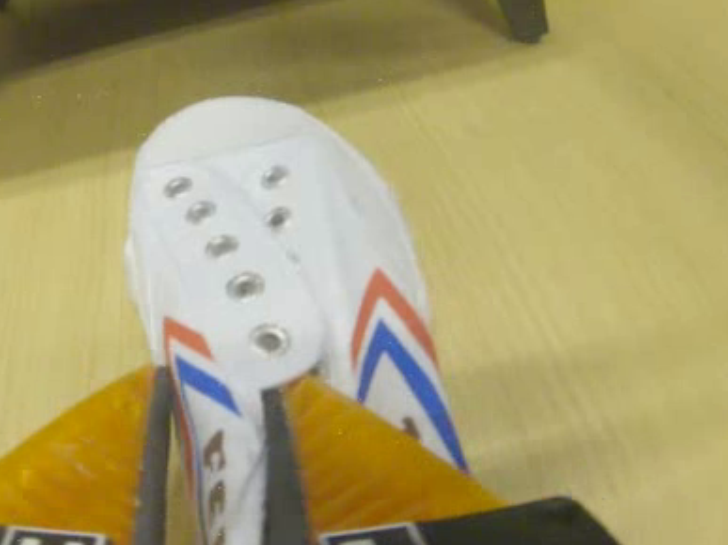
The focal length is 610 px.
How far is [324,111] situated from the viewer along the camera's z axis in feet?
0.997

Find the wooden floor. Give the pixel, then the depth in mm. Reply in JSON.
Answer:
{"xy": [670, 237], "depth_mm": 242}

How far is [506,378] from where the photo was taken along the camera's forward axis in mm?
210

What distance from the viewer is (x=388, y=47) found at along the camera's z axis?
340 mm

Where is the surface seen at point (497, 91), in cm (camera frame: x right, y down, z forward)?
(7.5, -10.5, 30.7)

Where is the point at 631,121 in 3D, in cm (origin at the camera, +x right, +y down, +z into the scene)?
(14.5, -7.8, 28.8)

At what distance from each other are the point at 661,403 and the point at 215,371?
0.159 metres

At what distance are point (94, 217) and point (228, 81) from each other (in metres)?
0.126

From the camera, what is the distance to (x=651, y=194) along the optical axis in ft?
0.847

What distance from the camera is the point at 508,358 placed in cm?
21.5

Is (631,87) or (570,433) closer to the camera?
(570,433)

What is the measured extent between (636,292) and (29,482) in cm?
21.7

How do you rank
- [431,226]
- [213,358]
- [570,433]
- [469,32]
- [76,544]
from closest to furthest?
[76,544] → [213,358] → [570,433] → [431,226] → [469,32]

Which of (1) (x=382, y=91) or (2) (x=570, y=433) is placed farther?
(1) (x=382, y=91)

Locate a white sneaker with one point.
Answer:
[275, 256]

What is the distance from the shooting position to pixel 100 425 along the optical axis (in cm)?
12.0

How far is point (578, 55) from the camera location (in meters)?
0.326

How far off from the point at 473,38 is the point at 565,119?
0.314ft

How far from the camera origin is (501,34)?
1.124ft
